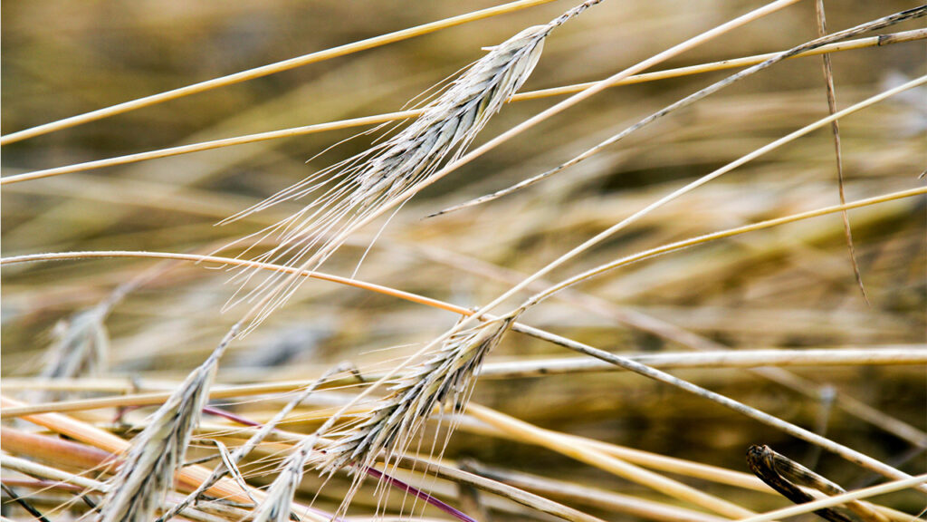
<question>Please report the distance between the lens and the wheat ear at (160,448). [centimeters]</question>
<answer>25.9</answer>
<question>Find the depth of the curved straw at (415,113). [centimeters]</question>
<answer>31.2</answer>
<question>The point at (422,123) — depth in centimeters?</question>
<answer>30.4</answer>
